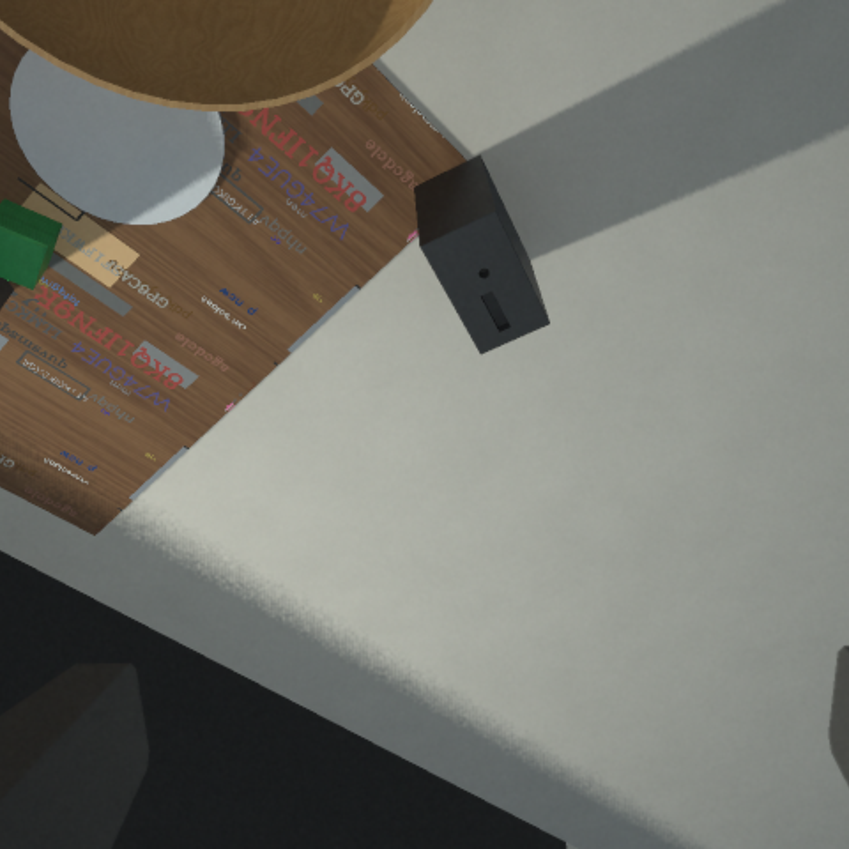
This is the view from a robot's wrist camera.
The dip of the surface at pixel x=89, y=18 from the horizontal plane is 63 deg.
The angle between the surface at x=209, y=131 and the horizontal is 0 deg.
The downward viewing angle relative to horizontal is 52 deg.
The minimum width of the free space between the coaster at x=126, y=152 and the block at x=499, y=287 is 0.100 m.
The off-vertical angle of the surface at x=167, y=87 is 12 deg.
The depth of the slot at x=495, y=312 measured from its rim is 0.006 m.
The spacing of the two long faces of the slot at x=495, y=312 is 0.007 m.
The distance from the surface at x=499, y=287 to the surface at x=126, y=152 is 0.204 m.
